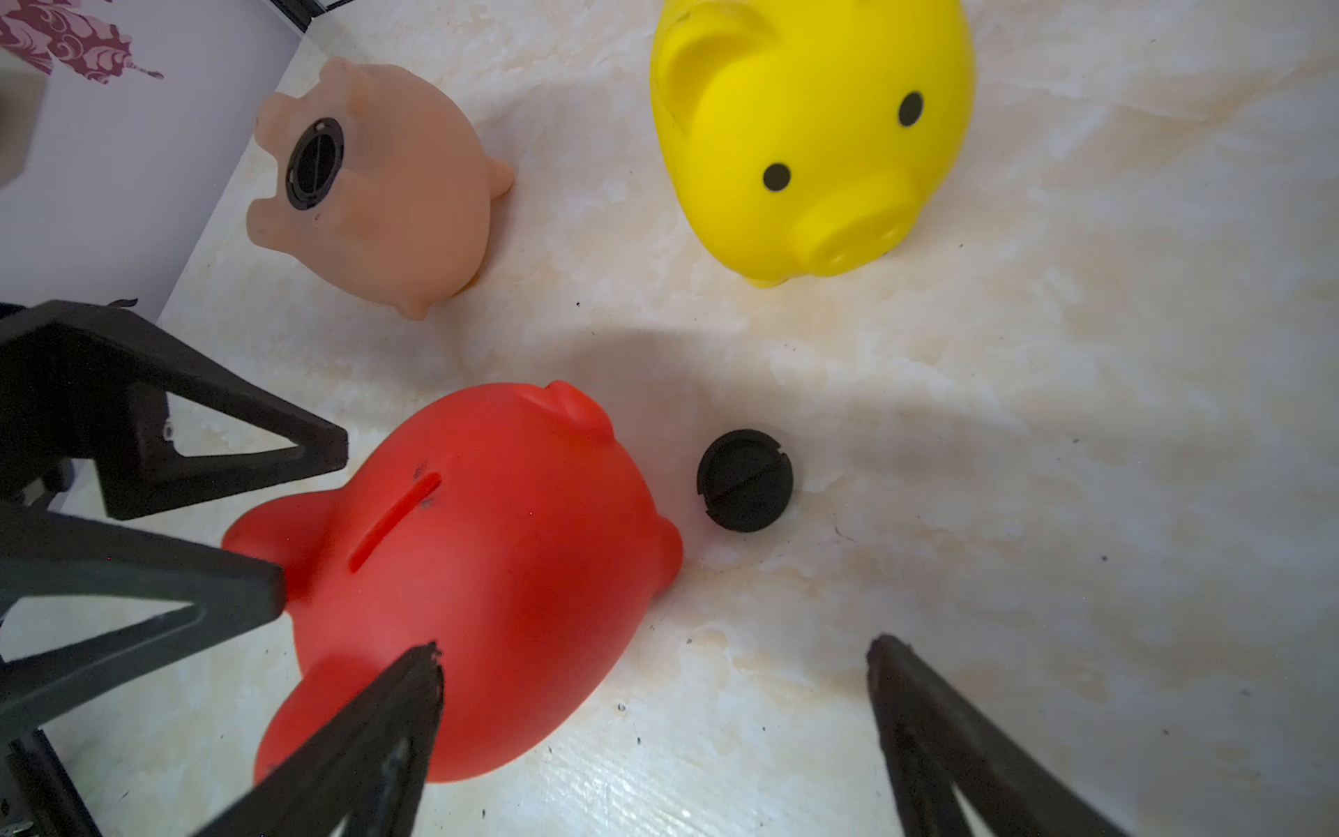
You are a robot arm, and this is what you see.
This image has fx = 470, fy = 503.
> If this photo were printed and then turned round through a full circle, which side would the peach piggy bank at (376, 187) be on, right or left?
left
> If each had a box made to fit it snugly and you swapped their boxes, which would rattle around loosely, the loose black plug or the peach piggy bank at (376, 187)?
the loose black plug
> Suppose the robot's fingers can barely span the peach piggy bank at (376, 187). Would they span the loose black plug?
yes
> If the peach piggy bank at (376, 187) and the yellow piggy bank at (810, 130) were towed in a line straight toward the camera, would the peach piggy bank at (376, 187) be in front?
no
> Would a coin placed midway between the loose black plug and the peach piggy bank at (376, 187) be on the right of the peach piggy bank at (376, 187) in the photo?
yes
> In 'the yellow piggy bank at (810, 130) is ___ the camera than the peach piggy bank at (376, 187)', which phrase, closer to or farther from, would make the sentence right?
closer to
